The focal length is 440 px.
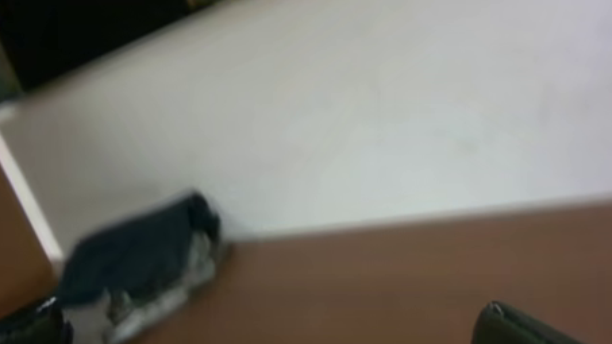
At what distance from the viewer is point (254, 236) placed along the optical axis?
2.573 feet

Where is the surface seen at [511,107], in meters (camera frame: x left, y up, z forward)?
(-0.253, 0.081, 0.561)

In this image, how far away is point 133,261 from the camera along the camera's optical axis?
664 millimetres

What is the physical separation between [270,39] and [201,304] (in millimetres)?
393

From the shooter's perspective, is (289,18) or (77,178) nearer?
(289,18)

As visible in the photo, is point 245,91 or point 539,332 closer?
point 539,332

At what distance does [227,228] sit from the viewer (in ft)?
2.653

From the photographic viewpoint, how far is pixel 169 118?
2.493 ft

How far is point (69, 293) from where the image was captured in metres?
0.627

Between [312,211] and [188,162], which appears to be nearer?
[312,211]

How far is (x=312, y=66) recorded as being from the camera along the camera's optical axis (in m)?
0.630

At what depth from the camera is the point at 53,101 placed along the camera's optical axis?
854mm

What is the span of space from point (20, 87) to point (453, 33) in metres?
0.861

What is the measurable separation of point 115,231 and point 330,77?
1.542ft

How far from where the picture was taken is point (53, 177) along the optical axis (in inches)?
37.15

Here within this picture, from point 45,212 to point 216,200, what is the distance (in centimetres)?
51.5

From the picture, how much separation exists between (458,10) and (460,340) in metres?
0.373

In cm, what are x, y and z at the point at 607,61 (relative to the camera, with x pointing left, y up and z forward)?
(-33.3, 12.3, 50.8)

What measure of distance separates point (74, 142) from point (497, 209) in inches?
31.18

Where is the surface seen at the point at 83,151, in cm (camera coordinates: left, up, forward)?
(46.5, 4.2, 87.6)

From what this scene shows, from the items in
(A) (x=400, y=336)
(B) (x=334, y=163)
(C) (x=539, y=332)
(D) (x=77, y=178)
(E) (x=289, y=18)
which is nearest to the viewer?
(C) (x=539, y=332)

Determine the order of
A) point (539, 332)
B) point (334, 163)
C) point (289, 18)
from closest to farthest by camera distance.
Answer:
point (539, 332), point (289, 18), point (334, 163)

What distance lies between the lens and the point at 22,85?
0.886 metres
